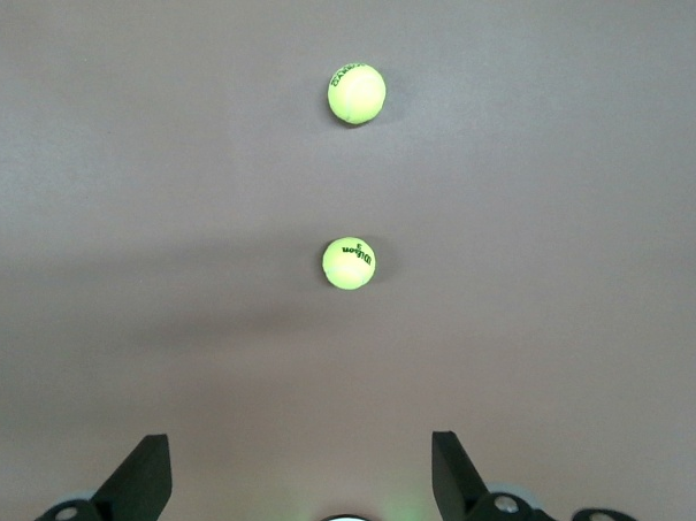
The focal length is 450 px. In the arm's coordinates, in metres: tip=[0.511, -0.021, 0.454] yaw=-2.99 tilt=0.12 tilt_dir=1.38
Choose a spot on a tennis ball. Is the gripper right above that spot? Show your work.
Tennis ball: pixel (357, 91)
Where the gripper would land: (332, 250)
Error right in the picture ~ 0.031 m
Error up in the picture ~ 0.187 m
Picture right, in the arm's axes = (cos(yaw), sin(yaw)) = (cos(-2.99), sin(-2.99)) = (-0.989, -0.151)
Picture up, in the arm's axes = (-sin(yaw), cos(yaw)) = (0.151, -0.989)
Move = error right * picture right + error up * picture up = 0.031 * (-0.989, -0.151) + 0.187 * (0.151, -0.989) = (-0.002, -0.190) m
Goal = tip + move = (0.511, -0.021) + (-0.002, -0.190) = (0.509, -0.211) m
Distance to move = sqrt((-0.002)**2 + (-0.190)**2) = 0.190 m
Lined up (within 0.02 m)? 0.190 >= 0.02, so no
